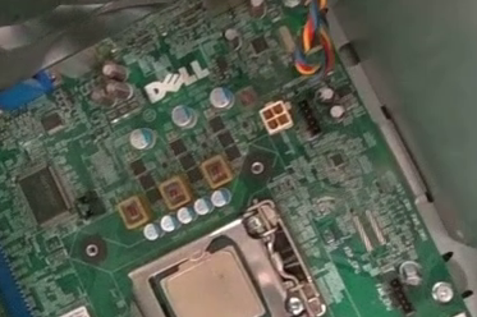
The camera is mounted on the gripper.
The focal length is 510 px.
- How big is the chip seen at (x=41, y=187) along its longest side?
A) 9.8 centimeters
B) 4.5 centimeters
C) 2.1 centimeters
- C) 2.1 centimeters
- Please work out how wide the chip seen at (x=41, y=187) is. (Unit: cm)
- 1.5 centimeters
- What distance separates the chip seen at (x=41, y=187) from the camera?
A) 20.6 centimeters
B) 13.1 centimeters
C) 8.3 centimeters
D) 5.2 centimeters
- A) 20.6 centimeters
